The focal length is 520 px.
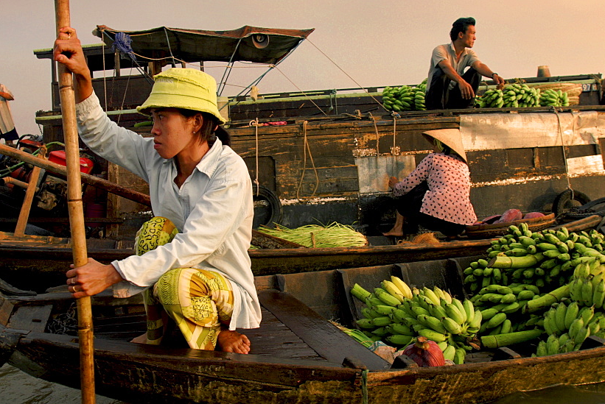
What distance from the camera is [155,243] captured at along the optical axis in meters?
2.37

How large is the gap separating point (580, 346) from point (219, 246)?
2.35 meters

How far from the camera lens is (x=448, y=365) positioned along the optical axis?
274 centimetres

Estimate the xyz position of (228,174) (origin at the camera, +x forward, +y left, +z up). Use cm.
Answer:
(236, 34, 13)

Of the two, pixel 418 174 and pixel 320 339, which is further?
pixel 418 174

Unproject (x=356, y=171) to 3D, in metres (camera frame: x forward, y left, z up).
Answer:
(6.79, -0.70, 0.39)

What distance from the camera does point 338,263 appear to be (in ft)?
17.0

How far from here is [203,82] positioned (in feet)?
7.82

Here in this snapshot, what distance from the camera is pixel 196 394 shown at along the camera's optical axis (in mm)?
2492

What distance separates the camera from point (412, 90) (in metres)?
9.03

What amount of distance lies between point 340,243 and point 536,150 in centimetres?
376

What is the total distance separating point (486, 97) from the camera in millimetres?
8025

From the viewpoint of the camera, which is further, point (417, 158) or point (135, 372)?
point (417, 158)

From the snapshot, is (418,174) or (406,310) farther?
(418,174)

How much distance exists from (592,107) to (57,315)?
773 cm

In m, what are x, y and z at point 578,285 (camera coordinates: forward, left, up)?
(3.41, -1.77, -0.53)

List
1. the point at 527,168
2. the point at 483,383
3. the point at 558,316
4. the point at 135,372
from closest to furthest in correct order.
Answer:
the point at 135,372 → the point at 483,383 → the point at 558,316 → the point at 527,168

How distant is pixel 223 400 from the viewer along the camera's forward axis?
8.28 feet

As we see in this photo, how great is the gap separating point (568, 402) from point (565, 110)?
222 inches

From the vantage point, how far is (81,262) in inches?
78.1

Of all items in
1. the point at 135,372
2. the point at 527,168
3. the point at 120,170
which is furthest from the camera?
the point at 527,168

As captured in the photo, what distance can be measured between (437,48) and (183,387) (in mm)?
5970

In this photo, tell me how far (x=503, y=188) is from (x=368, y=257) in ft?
10.1
